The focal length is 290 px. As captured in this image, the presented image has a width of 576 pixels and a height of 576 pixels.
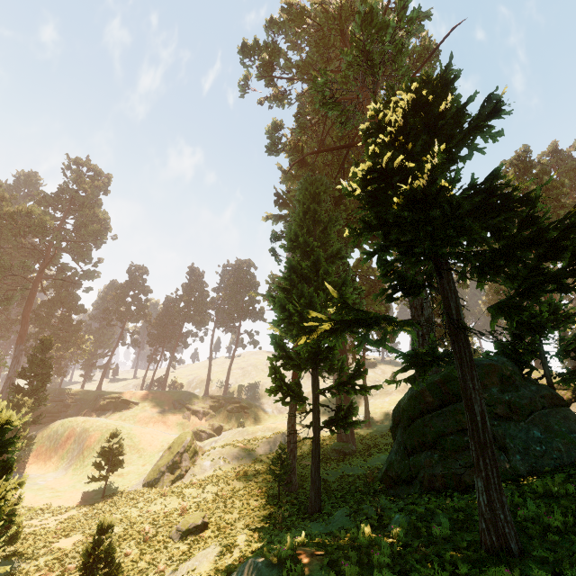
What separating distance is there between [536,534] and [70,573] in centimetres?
2086

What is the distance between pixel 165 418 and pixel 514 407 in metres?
53.4

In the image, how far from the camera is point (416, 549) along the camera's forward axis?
7633 mm

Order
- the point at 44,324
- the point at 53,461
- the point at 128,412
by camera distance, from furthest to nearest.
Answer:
the point at 44,324 → the point at 128,412 → the point at 53,461

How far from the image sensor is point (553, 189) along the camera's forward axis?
112ft

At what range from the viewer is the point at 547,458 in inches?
455

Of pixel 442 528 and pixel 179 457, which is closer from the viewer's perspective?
pixel 442 528

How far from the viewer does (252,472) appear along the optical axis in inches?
1043

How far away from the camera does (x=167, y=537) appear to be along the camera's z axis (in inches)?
664

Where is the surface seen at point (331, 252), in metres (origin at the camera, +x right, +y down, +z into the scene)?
(3.36, -2.73, 22.16)

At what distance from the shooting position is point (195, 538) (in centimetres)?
1642

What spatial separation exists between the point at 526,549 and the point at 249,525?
15.3 m

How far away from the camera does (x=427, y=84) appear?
34.7 feet

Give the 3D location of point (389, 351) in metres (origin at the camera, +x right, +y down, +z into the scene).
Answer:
(4.14, 2.59, 11.77)

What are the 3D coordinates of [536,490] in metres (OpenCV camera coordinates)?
(7.98, 6.48, 9.23)

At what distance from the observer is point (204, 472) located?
28016 mm

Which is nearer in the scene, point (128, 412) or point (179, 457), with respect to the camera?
point (179, 457)

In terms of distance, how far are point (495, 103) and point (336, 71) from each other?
28.7 m

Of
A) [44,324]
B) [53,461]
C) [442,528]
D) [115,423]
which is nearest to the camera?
[442,528]

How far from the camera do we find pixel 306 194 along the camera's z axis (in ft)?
78.7

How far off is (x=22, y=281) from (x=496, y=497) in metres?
77.1

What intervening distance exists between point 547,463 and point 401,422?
6441 mm

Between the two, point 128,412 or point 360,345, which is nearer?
point 360,345
